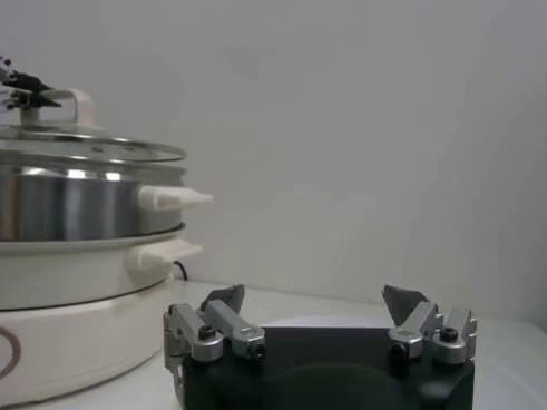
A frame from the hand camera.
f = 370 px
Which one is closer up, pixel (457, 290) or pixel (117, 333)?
pixel (117, 333)
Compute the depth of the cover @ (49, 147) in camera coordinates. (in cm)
32 cm
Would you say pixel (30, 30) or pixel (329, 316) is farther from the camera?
pixel (30, 30)
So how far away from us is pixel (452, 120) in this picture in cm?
62 cm
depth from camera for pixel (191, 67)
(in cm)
74 cm
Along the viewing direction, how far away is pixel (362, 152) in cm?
66 cm
